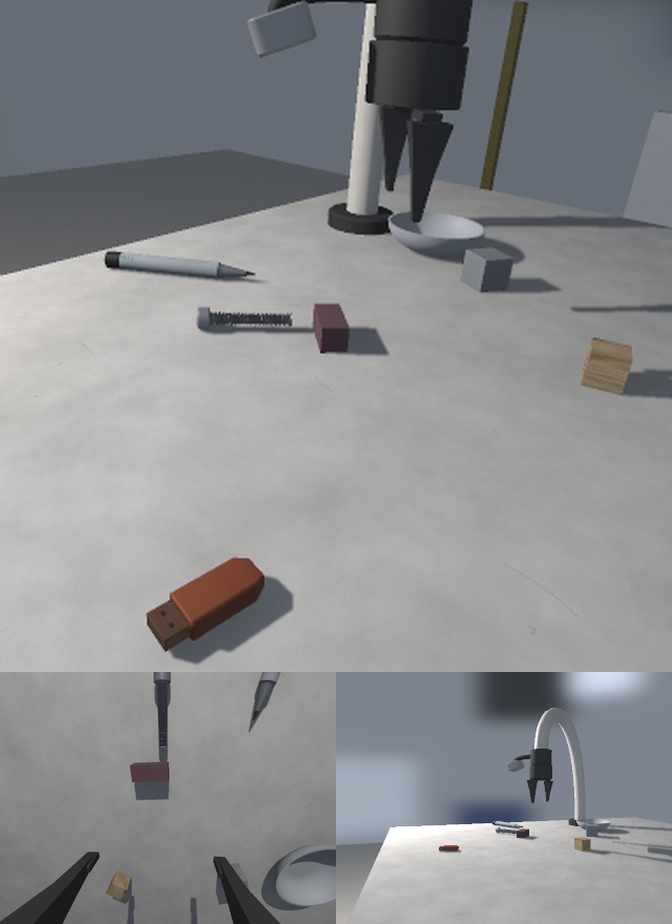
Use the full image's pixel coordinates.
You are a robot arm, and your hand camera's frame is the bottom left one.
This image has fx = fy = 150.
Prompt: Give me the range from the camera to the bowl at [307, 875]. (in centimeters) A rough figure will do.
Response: 26 cm.

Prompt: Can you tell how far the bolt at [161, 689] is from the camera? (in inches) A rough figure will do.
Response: 6 in.

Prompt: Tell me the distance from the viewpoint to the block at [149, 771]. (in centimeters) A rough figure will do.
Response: 19 cm.

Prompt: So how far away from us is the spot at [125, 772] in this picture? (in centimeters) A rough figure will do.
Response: 21 cm.

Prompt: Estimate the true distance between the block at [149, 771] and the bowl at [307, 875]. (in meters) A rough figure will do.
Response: 0.32 m.

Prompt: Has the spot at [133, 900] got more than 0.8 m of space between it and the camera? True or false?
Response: False.

